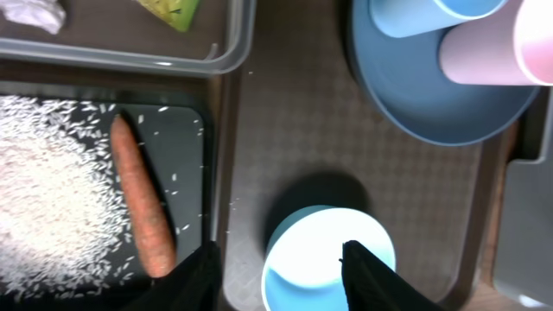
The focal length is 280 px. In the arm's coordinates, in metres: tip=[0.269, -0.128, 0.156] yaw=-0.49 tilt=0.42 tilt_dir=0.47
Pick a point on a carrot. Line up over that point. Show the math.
Carrot: at (142, 206)
Going straight down, the gripper lands at: (233, 172)
Gap right in the image ≈ -0.073 m
Gap up in the image ≈ -0.021 m
Image right, in the arm's axes = (cos(yaw), sin(yaw)) = (cos(-0.49), sin(-0.49)) = (0.882, -0.471)
Image up, in the arm's axes = (-sin(yaw), cos(yaw)) = (0.471, 0.882)
Move = gap right * image right + gap up * image up = -0.073 * (0.882, -0.471) + (-0.021) * (0.471, 0.882) = (-0.074, 0.016) m
Goal = tip + move = (0.269, -0.128) + (-0.074, 0.016) = (0.195, -0.112) m
Distance to move = sqrt((-0.074)^2 + 0.016^2) = 0.076 m
Lined up to begin with (within 0.02 m)? 0.076 >= 0.02, so no
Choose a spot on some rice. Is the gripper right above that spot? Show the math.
Rice: at (52, 203)
Going straight down, the gripper lands at: (233, 172)
Gap right in the image ≈ -0.144 m
Gap up in the image ≈ -0.020 m
Image right, in the arm's axes = (cos(yaw), sin(yaw)) = (cos(-0.49), sin(-0.49)) = (0.882, -0.471)
Image up, in the arm's axes = (-sin(yaw), cos(yaw)) = (0.471, 0.882)
Move = gap right * image right + gap up * image up = -0.144 * (0.882, -0.471) + (-0.020) * (0.471, 0.882) = (-0.136, 0.050) m
Goal = tip + move = (0.269, -0.128) + (-0.136, 0.050) = (0.133, -0.078) m
Distance to move = sqrt((-0.136)^2 + 0.050^2) = 0.145 m
Lined up (within 0.02 m)? 0.145 >= 0.02, so no
